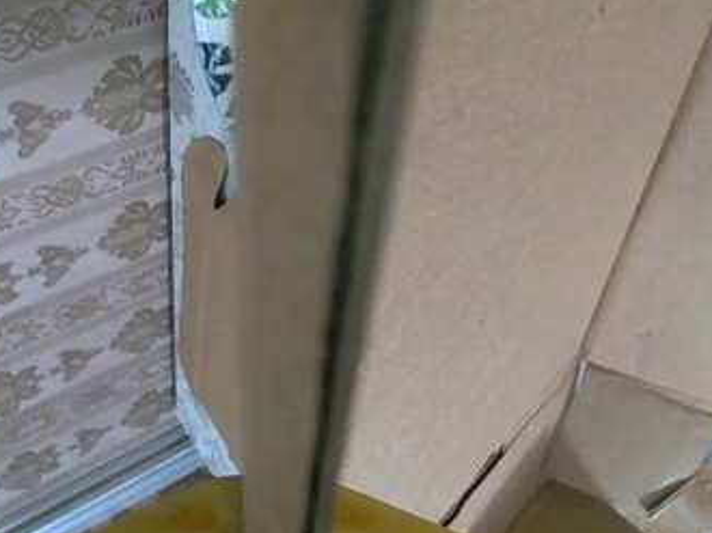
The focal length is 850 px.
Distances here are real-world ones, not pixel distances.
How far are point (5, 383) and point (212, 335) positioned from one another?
7.65 inches

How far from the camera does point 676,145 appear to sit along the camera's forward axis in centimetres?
23.9

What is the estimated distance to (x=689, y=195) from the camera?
0.803ft

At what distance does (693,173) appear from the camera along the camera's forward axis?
24.1 centimetres

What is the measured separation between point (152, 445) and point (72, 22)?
21.93 inches

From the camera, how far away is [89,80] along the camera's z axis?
530 mm

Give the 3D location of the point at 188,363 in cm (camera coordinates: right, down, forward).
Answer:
(-15.3, 8.8, 76.4)

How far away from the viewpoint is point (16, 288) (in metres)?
0.626

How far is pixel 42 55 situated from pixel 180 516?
0.474m

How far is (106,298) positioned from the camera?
27.86 inches

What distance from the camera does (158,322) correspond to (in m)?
0.779

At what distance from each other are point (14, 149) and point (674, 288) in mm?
423

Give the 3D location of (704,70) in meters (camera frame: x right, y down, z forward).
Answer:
(0.089, -0.051, 0.225)

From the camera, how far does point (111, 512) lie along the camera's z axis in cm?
89.8

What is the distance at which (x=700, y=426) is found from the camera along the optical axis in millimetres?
294

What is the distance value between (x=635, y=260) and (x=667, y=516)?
11.8cm

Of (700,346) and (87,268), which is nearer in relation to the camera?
(700,346)

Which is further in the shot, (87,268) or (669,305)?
(87,268)

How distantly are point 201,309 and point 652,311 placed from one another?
1.472ft

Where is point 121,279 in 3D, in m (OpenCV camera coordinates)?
(-0.199, 0.011, 0.701)
